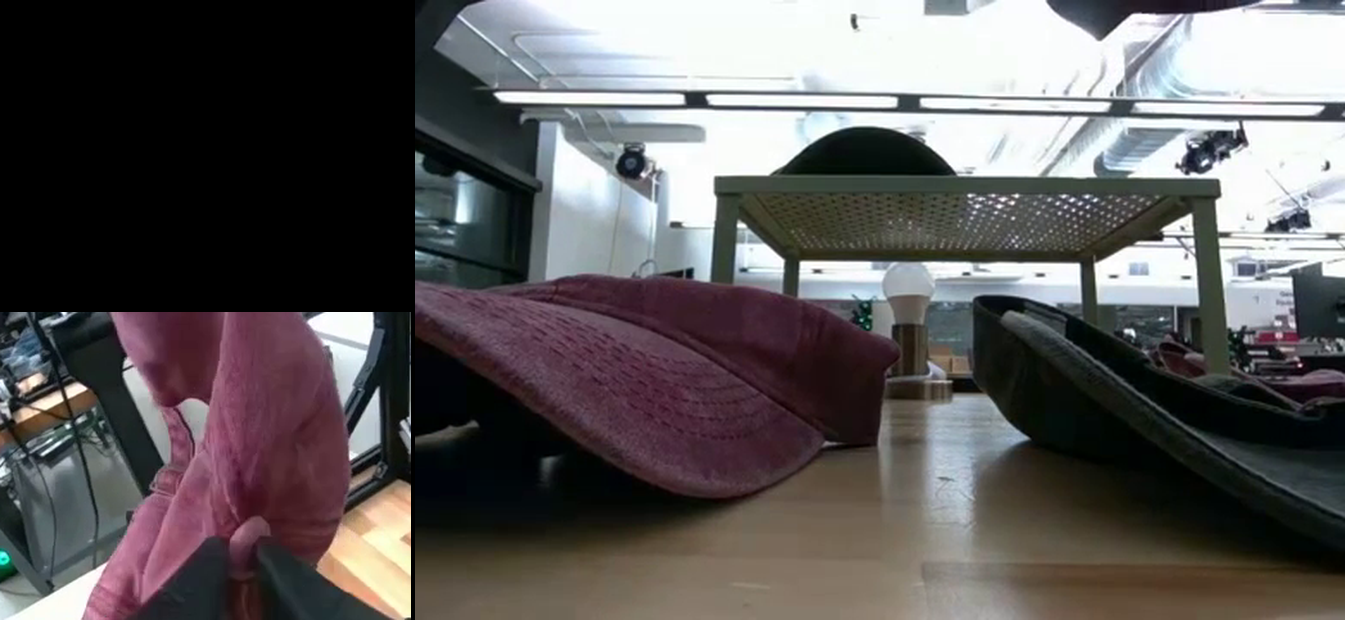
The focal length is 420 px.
You're looking through the wrist camera. How would you move to aim straight at the maroon hat at 238,401? Answer: Left: 0.0 in, up: 1.6 in.
how far is the maroon hat at 238,401 in front of gripper along the direction its pointing Answer: 0.7 in.
